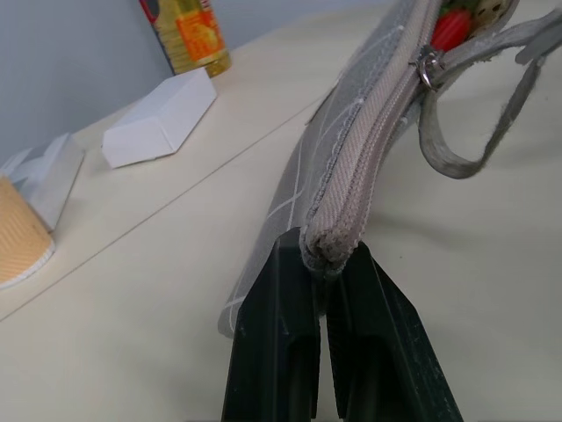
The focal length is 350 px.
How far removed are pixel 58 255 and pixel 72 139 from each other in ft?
0.717

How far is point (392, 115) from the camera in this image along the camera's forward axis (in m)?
0.080

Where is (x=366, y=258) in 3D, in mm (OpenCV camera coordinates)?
(17, 10, 70)

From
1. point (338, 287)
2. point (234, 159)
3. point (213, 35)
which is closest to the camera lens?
point (338, 287)

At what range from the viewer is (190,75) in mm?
446

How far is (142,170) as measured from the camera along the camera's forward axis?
0.361 meters

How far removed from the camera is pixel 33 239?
0.274m

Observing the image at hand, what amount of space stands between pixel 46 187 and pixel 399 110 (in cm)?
36.0

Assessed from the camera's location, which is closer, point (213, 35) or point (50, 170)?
point (50, 170)

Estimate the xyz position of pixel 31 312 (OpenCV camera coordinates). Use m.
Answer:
(-0.166, 0.068, 0.230)

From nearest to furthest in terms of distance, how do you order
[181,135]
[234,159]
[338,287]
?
[338,287] < [234,159] < [181,135]

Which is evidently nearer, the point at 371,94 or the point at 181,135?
the point at 371,94

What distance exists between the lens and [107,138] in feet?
1.205

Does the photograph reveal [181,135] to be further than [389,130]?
Yes

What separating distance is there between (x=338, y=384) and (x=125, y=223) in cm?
25.6

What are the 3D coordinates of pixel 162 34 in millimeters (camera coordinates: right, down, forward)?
(-188, -281, 551)

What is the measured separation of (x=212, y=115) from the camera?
1.402ft

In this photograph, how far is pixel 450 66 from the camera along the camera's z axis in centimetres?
8.9

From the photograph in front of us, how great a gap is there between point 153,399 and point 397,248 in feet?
0.409

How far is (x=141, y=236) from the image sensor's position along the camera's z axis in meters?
0.260

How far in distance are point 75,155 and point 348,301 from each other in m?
0.456

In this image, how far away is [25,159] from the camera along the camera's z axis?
1.282 feet
